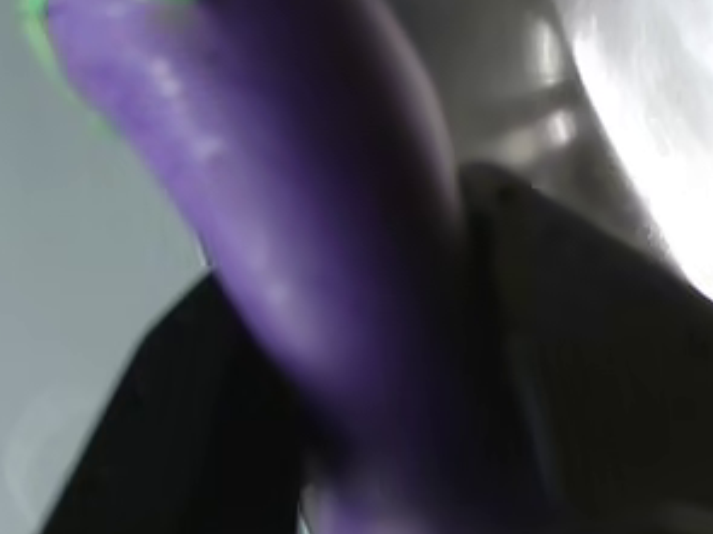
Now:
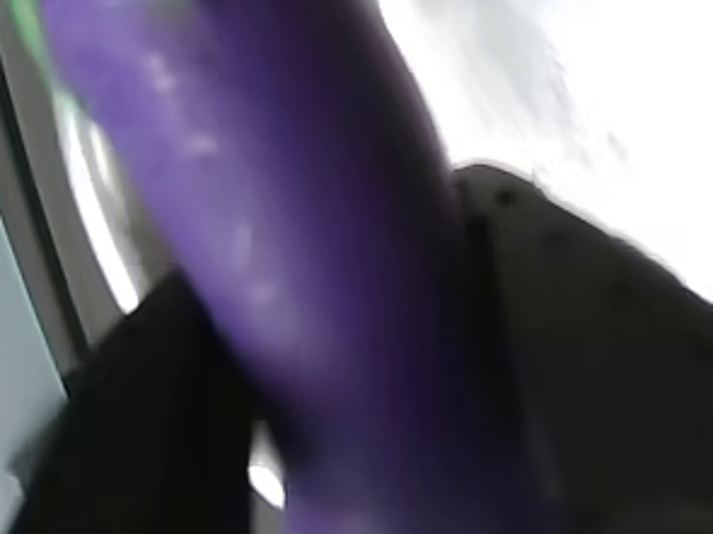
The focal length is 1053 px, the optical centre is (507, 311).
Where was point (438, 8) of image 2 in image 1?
[623, 54]
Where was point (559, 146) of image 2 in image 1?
out of view
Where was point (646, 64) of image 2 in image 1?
out of view
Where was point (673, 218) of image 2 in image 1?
out of view
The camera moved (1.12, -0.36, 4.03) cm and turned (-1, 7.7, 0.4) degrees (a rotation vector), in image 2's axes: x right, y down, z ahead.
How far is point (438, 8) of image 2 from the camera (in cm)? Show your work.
Match in image 1: (623, 54)
Lens distortion: too large to triangulate
Depth: about 26.9 cm
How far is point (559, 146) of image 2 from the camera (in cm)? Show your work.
Match in image 1: out of view, so can't triangulate
Depth: about 27.5 cm
